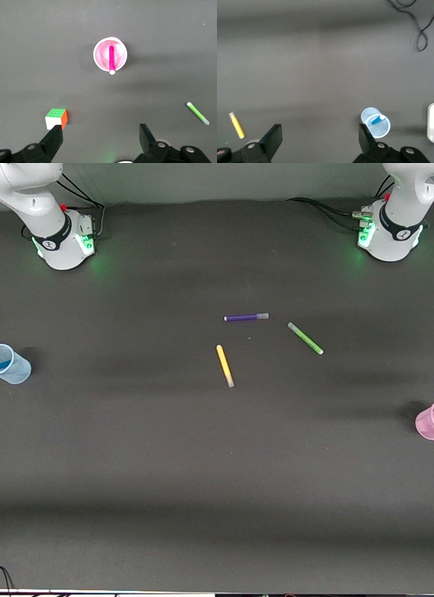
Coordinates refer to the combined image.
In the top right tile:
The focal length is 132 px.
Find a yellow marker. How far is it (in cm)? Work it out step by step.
Pixel: (237, 125)
Opposite edges: (230, 112), (243, 137)
Apparent size = sqrt((243 - 230)^2 + (137 - 112)^2) = 28 px
Real size: about 13.2 cm
Distance = focal length * real size / apparent size = 132 * 13.2 / 28 = 62.2 cm
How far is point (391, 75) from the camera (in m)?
0.53
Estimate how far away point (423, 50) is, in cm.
51.1
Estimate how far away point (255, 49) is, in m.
0.56
